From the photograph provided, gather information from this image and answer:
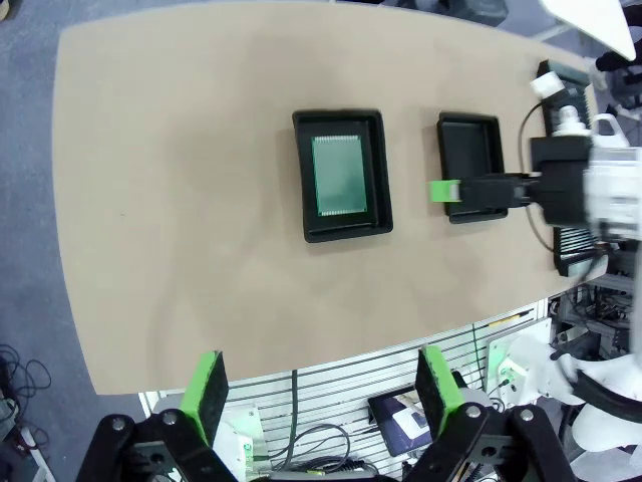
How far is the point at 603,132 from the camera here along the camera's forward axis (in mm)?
270

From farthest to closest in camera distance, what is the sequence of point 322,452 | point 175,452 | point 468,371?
point 468,371 > point 322,452 > point 175,452

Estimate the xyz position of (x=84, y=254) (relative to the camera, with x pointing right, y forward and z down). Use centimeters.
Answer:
(-34.6, 44.9, 1.3)

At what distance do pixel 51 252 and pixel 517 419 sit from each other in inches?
61.39

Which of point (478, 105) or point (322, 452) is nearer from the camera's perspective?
point (478, 105)

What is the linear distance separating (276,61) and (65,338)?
4.560 ft

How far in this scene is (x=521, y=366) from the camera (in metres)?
0.789

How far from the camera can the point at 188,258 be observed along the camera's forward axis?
49.4 centimetres

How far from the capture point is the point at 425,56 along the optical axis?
0.564 metres

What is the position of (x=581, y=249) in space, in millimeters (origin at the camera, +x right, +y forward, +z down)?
(610, 694, 9)

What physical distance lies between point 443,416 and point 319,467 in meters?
0.771

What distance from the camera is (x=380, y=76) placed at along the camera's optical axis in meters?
0.545

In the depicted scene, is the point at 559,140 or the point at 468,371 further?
the point at 468,371

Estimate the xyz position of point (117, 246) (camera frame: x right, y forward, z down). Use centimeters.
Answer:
(-29.3, 46.3, 0.1)

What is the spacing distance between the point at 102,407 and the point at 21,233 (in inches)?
32.22

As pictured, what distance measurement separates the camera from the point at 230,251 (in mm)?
509

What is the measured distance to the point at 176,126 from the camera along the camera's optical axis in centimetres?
46.9

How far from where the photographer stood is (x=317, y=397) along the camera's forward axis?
2.382 feet

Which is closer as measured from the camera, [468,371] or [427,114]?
[427,114]

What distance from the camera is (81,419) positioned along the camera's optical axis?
1.241m

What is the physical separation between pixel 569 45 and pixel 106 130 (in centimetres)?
278.1

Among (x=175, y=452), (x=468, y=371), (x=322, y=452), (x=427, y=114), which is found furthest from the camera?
(x=468, y=371)

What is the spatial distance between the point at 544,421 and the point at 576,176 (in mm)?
261
